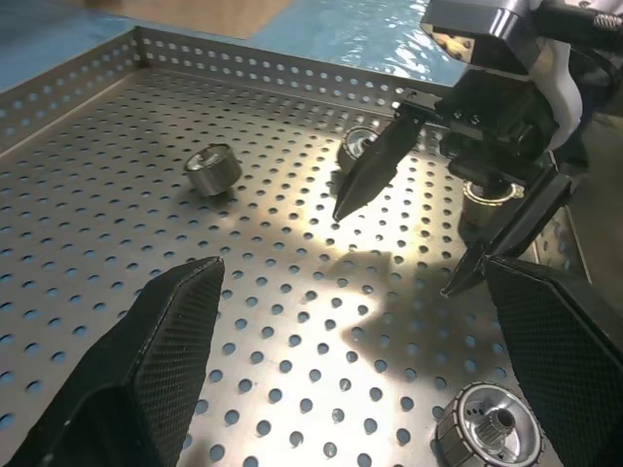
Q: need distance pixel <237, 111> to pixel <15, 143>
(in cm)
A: 18.2
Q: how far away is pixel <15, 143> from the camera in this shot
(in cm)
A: 30.4
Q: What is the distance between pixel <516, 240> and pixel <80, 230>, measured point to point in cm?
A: 25.4
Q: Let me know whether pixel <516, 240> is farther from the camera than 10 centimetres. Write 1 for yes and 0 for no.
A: 1
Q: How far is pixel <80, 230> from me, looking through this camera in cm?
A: 25.0
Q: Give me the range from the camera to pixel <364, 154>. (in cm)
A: 21.9
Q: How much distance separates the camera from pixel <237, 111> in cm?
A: 36.6
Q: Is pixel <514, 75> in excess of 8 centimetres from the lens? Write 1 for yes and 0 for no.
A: 1
